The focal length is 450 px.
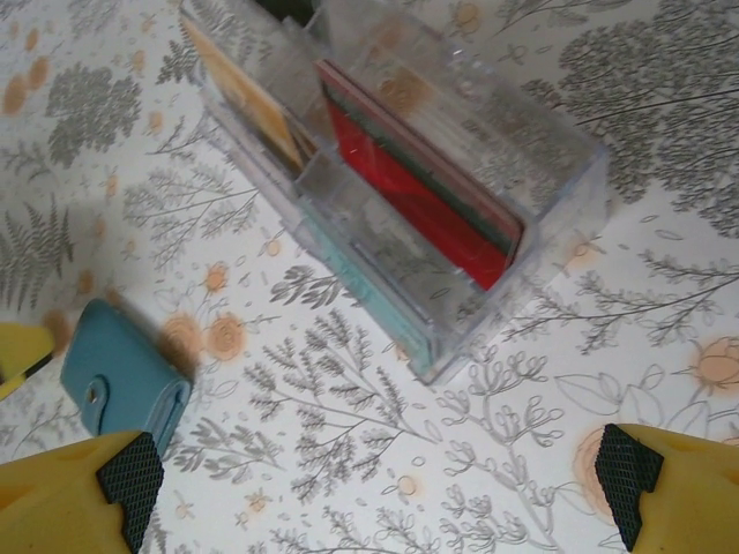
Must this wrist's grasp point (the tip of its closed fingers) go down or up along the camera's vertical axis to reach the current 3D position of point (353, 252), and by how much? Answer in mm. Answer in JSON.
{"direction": "up", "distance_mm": 45}

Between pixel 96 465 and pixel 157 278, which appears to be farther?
pixel 157 278

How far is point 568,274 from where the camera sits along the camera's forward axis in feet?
0.636

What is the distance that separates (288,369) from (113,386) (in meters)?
0.127

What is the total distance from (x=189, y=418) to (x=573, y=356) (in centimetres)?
23.1

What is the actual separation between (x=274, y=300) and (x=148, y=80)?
206mm

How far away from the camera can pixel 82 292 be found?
349 millimetres

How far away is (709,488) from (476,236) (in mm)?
79

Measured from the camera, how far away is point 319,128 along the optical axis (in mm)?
178

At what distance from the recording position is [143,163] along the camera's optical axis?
327 mm

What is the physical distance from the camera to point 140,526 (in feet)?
0.285

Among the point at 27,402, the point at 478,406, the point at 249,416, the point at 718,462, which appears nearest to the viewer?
the point at 718,462

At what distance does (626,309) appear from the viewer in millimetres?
183

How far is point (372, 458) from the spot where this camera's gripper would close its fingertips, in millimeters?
146

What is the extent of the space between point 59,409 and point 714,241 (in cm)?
43.4

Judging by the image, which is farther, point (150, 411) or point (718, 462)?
point (150, 411)

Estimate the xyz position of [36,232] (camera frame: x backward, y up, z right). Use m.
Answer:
(-0.385, 0.038, -0.291)

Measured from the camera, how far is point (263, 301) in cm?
26.7

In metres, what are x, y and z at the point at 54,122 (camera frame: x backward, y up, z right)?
(-0.387, 0.133, -0.276)

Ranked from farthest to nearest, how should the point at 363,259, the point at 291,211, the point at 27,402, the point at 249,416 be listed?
the point at 27,402 > the point at 249,416 > the point at 291,211 > the point at 363,259

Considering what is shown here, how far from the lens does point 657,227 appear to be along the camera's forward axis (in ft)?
0.591

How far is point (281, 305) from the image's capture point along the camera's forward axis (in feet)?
0.857

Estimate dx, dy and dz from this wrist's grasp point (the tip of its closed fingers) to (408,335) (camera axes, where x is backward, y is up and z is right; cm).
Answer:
(-9.0, 1.2, 1.3)

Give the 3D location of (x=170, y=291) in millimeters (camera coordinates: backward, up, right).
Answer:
(-304, -10, -137)

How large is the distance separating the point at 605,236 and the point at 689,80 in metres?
0.069

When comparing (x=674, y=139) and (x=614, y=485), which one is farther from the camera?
(x=674, y=139)

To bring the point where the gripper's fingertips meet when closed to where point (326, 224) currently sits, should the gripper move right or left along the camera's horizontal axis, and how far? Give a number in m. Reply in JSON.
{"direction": "left", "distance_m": 0.021}
